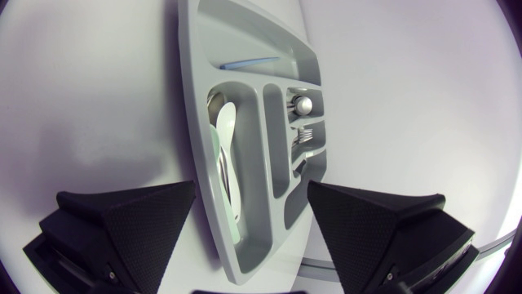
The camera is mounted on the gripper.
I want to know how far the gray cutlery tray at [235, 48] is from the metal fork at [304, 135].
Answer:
Approximately 0.254 m.
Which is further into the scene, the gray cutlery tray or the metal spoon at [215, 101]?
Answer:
The gray cutlery tray.
